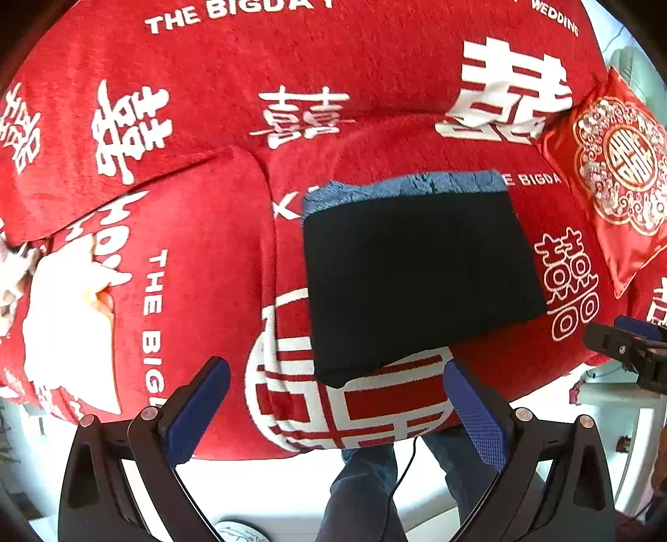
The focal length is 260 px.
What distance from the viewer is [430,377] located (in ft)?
0.913

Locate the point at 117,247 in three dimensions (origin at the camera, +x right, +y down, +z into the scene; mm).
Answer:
(-400, -67, 341)

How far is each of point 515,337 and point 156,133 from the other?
0.657m

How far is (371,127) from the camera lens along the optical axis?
15.12 inches

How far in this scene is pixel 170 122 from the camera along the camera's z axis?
0.311m

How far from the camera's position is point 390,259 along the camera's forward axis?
24.7 cm

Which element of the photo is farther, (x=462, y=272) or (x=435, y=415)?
(x=435, y=415)

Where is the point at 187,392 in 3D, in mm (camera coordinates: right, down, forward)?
(-57, 41, 81)

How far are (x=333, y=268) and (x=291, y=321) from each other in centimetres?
10.5

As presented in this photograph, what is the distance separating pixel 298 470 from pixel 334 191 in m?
0.825

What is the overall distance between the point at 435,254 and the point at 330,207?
0.122m

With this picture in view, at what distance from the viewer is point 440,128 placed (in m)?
0.407

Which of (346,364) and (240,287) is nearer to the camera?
(346,364)

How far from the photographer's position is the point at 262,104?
13.72 inches

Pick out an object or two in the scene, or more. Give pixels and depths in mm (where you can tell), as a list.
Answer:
- folded black pants [417,271]: 243 mm
- red embroidered cushion [617,175]
- red sofa seat [209,259]: 335 mm

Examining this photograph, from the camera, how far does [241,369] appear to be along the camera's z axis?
295mm

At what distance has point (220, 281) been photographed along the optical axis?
0.325 m

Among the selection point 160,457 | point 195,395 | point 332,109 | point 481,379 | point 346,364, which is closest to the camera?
point 160,457
